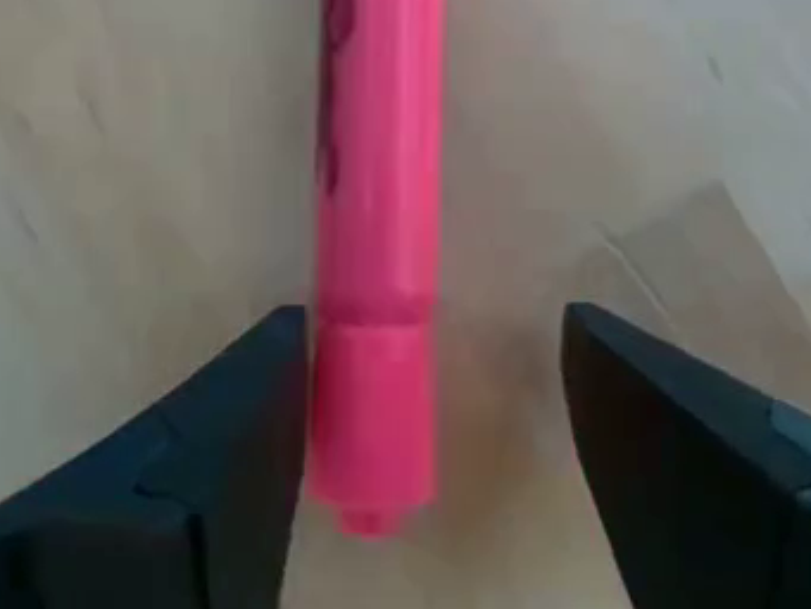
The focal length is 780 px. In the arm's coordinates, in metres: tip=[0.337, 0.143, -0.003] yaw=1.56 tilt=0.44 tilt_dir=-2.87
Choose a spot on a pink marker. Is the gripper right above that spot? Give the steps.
Pink marker: at (381, 148)
Spot straight below the gripper: (452, 337)
Error right in the image ≈ -0.009 m
Error up in the image ≈ 0.027 m
Image right, in the arm's axes = (cos(yaw), sin(yaw)) = (cos(1.56), sin(1.56)) = (0.011, 1.000)
Image up, in the arm's axes = (-sin(yaw), cos(yaw)) = (-1.000, 0.011)
Move = error right × image right + error up × image up = -0.009 × (0.011, 1.000) + 0.027 × (-1.000, 0.011) = (-0.027, -0.009) m
Goal = tip + move = (0.337, 0.143) + (-0.027, -0.009) = (0.310, 0.134) m
Distance to move = √((-0.027)² + (-0.009)²) = 0.028 m
Lined up (within 0.02 m)? 0.028 ≥ 0.02, so no
